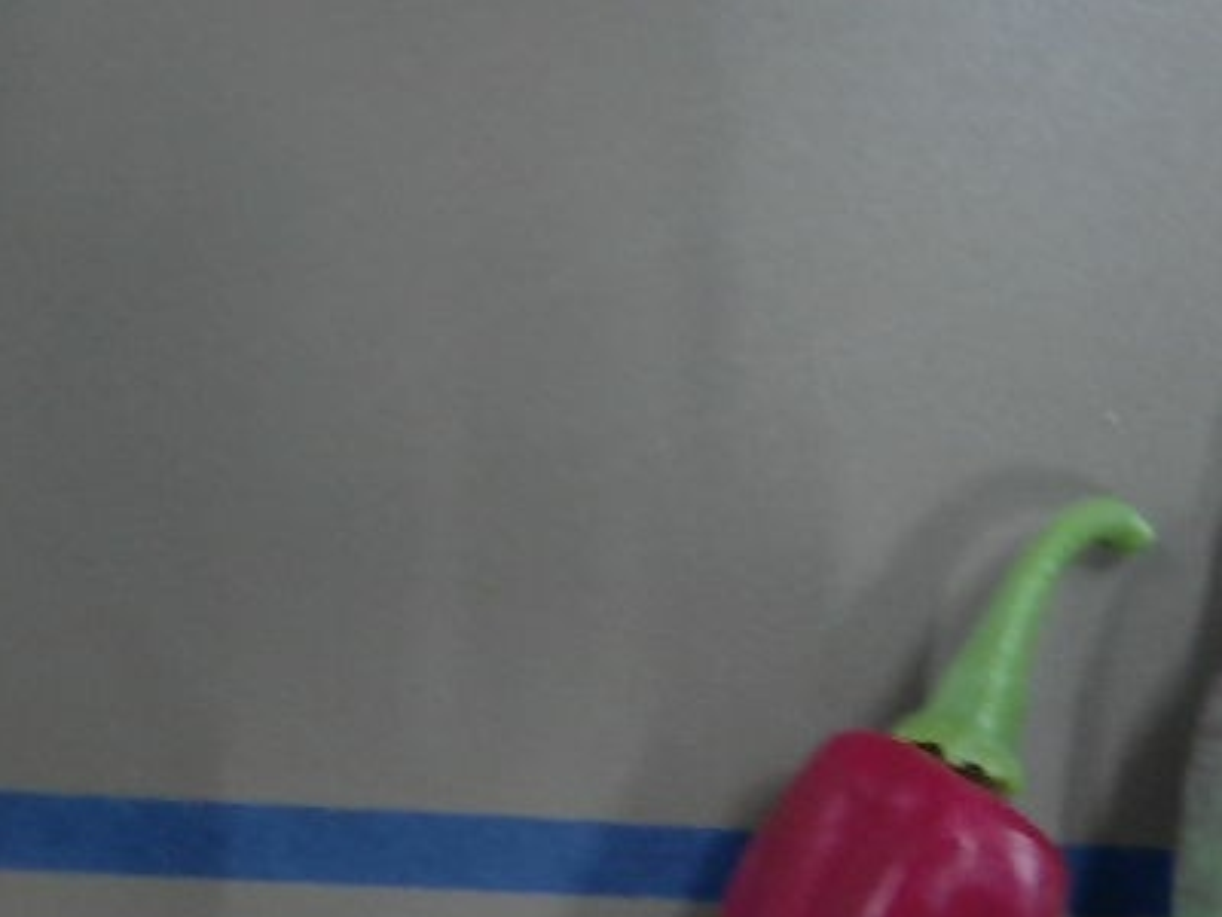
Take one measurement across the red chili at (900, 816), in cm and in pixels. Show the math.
Real span ~ 3.5 cm
Opposite edges: (799, 778), (1065, 878)
Apparent span = sqrt((1065 - 799)**2 + (878 - 778)**2) = 284 px
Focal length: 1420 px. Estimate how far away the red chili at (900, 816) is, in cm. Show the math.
Depth = focal length * real span / apparent span = 1420 * 3.5 / 284 = 17.5 cm
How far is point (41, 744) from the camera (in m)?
0.186
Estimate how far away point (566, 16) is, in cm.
21.1
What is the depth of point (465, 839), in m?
0.193
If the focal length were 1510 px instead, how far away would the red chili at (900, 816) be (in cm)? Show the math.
Depth = focal length * real span / apparent span = 1510 * 3.5 / 284 = 18.6 cm
